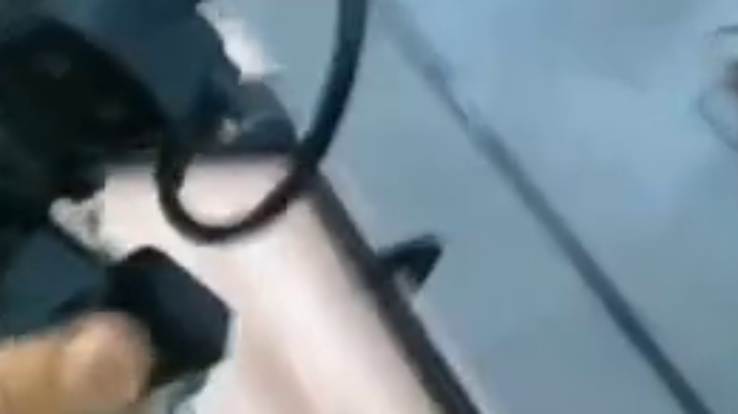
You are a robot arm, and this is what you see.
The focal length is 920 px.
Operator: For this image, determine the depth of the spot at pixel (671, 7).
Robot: 13.2 ft.
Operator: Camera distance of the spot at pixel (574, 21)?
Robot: 11.7 ft.
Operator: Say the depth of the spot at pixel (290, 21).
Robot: 9.1 ft.
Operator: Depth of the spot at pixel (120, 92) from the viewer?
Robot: 0.8 ft.
